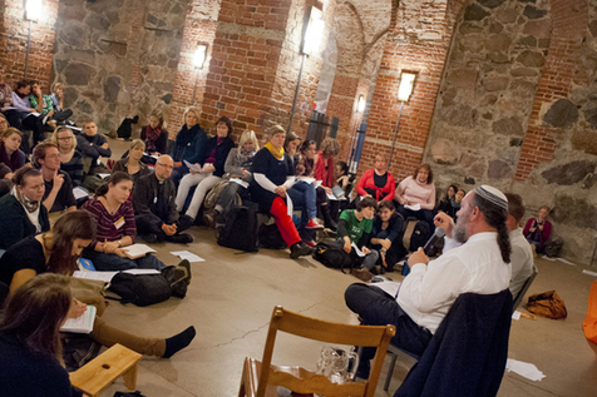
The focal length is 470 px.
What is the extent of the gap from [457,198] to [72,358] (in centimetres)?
755

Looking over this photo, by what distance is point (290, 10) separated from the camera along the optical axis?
6.66 meters

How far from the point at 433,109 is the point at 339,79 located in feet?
14.4

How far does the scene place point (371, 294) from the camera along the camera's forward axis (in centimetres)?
319

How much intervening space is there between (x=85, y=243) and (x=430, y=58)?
8352 millimetres

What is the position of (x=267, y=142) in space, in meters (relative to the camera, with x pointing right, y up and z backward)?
(-0.43, 0.78, -6.67)

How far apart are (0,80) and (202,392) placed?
339 inches

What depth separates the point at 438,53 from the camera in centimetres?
952

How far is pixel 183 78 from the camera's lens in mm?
11778

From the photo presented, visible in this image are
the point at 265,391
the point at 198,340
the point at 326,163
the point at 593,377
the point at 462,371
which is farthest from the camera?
the point at 326,163

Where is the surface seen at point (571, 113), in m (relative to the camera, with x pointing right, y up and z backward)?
(5.01, 1.56, -8.92)

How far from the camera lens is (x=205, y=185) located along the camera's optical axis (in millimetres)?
6288

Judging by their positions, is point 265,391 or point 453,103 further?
point 453,103

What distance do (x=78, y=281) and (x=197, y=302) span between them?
1035 mm

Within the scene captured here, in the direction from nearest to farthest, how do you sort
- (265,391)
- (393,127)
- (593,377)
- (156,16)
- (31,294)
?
(31,294)
(265,391)
(593,377)
(393,127)
(156,16)

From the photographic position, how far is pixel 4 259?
290cm

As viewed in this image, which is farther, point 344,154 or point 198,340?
point 344,154

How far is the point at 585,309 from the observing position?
19.9 ft

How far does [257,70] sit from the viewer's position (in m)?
6.85

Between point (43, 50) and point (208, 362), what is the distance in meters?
9.58

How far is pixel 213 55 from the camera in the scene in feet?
23.5

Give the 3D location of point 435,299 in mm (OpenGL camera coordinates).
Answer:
(762, -566, -2619)

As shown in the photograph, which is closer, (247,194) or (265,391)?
(265,391)
